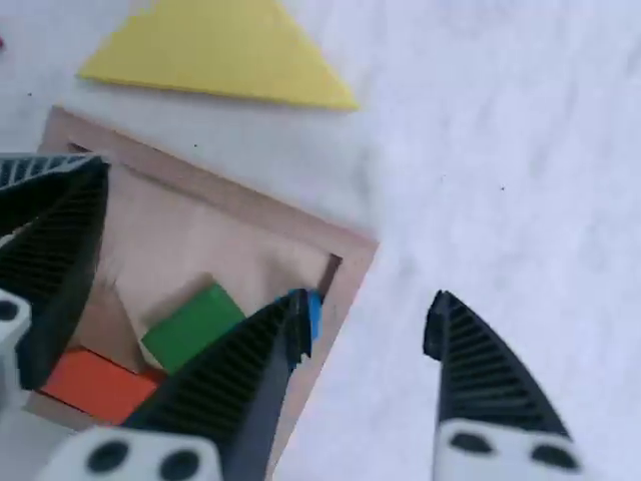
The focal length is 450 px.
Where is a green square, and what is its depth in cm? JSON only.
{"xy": [195, 321], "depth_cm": 16.5}
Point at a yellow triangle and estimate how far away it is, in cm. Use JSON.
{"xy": [221, 51], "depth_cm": 14.3}
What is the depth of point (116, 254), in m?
0.167
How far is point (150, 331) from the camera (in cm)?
16.8
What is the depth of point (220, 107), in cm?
15.6
